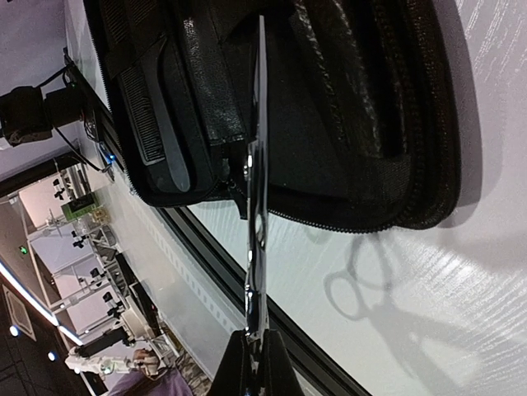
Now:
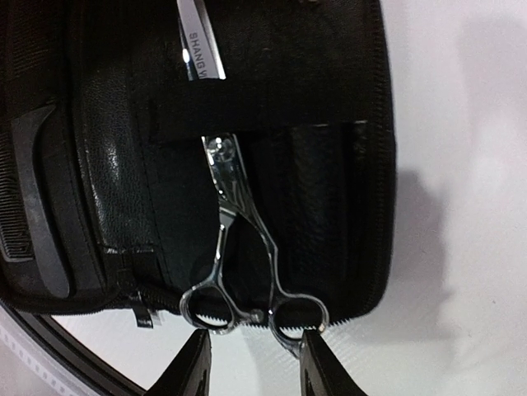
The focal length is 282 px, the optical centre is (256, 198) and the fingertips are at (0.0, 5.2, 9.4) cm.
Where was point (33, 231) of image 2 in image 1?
[163, 135]
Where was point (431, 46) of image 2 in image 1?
out of view
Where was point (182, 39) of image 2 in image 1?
out of view
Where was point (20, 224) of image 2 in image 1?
[154, 131]
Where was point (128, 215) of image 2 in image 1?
[223, 109]
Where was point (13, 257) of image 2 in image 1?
[151, 160]
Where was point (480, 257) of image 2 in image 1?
out of view
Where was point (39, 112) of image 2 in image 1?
[157, 45]
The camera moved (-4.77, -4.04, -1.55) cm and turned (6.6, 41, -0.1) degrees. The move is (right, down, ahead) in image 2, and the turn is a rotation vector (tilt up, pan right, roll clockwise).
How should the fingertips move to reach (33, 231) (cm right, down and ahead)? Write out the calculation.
Match in image 1: (163, 135)
Lens distortion: too large to triangulate
Estimated depth ≈ 11.0 cm
Right of the camera ≈ -11.1 cm
Down from the camera ≈ 1.6 cm
Offset = (right, down, depth) - fingertips = (-11.1, 1.6, 11.0) - (0.0, 5.2, 9.4) = (-11.1, -3.6, 1.6) cm
Is that point where the fingertips would close? no
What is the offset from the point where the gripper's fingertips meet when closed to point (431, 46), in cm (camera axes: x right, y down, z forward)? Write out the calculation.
Match in image 1: out of view, so can't triangulate
Estimated depth ≈ 7.8 cm
Right of the camera ≈ 6.3 cm
Down from the camera ≈ -5.5 cm
Offset = (right, down, depth) - fingertips = (6.3, -5.5, 7.8) - (0.0, 5.2, 9.4) = (6.3, -10.7, -1.6) cm
Is that point where the fingertips would close? no
